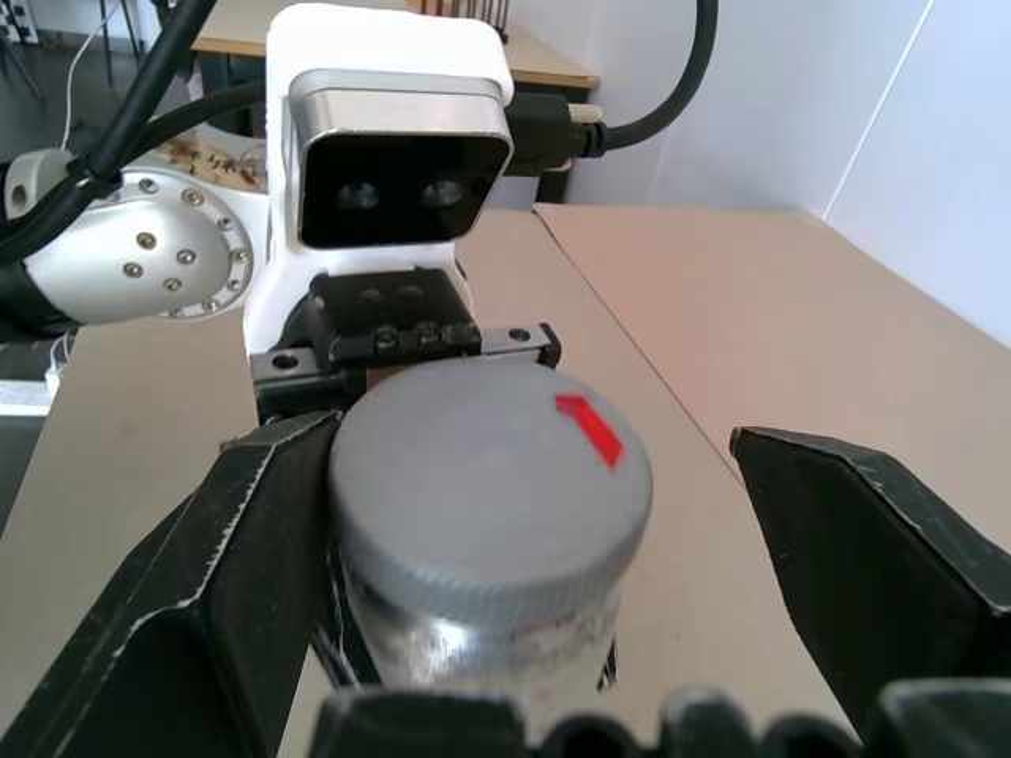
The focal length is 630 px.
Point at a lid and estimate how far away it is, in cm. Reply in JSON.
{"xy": [492, 476], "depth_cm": 8.9}
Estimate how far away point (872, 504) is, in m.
0.069
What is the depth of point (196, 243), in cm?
19.0
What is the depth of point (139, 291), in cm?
19.5
